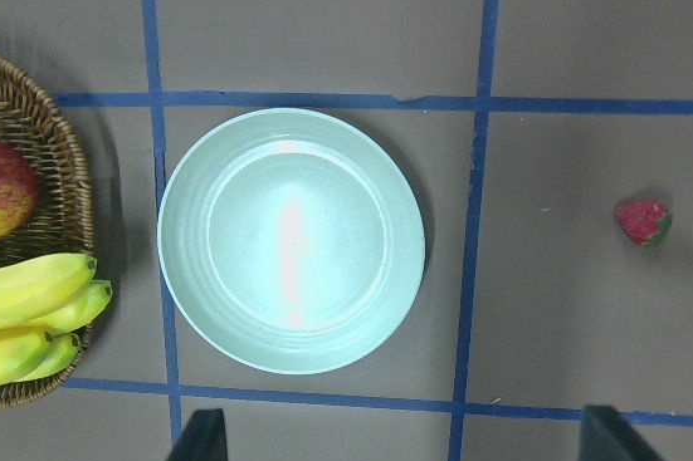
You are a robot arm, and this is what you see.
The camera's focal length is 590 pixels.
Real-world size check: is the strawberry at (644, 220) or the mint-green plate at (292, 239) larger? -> mint-green plate
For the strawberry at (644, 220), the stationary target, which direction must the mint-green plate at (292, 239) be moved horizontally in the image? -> right
